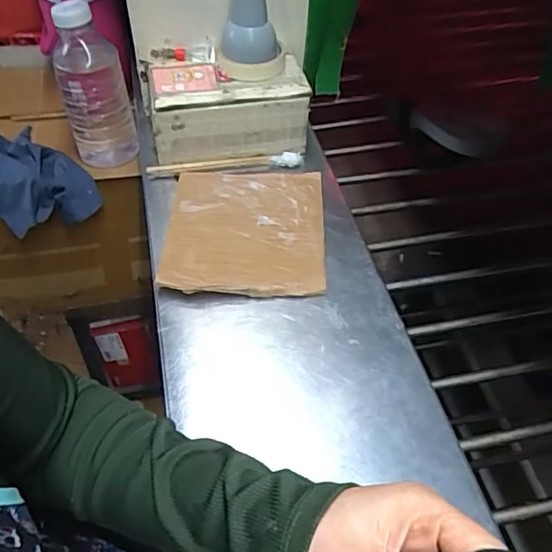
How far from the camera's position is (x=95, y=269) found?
949 mm

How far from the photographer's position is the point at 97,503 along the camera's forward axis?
33.4cm

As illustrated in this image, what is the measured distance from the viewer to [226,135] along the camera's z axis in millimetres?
669

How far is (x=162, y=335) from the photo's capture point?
20.64 inches

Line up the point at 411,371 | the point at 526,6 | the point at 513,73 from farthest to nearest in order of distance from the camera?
the point at 526,6, the point at 513,73, the point at 411,371

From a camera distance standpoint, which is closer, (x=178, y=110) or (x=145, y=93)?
(x=178, y=110)

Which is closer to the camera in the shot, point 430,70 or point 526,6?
point 430,70

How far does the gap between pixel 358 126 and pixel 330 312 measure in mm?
412

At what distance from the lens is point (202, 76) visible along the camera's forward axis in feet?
2.209

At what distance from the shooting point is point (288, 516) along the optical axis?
246 millimetres

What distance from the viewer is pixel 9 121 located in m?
0.899

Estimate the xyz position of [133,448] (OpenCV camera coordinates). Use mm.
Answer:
(-86, 104, 332)

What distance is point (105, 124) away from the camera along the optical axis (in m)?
0.763

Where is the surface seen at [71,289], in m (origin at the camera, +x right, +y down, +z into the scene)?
(-0.369, 0.024, 0.976)

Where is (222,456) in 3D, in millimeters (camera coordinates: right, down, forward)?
(-30, 99, 302)

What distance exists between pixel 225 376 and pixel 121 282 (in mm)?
544

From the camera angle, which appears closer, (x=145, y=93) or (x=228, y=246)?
(x=228, y=246)

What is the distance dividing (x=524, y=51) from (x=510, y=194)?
405mm

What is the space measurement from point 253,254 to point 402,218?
285 mm

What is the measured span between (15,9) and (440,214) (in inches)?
30.31

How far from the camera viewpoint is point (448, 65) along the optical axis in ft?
3.327

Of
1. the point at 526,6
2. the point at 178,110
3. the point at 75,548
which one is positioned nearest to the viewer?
the point at 75,548

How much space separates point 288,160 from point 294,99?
76mm
